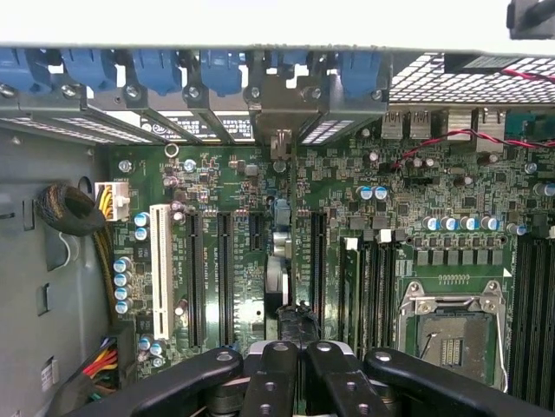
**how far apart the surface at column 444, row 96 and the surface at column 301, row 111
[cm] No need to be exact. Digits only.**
11

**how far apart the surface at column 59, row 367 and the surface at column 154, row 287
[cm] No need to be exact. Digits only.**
6

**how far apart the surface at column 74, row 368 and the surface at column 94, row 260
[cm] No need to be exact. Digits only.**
6

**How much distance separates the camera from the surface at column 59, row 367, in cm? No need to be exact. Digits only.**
18

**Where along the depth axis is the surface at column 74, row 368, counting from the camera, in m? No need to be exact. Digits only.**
0.19

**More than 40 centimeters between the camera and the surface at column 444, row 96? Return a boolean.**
False

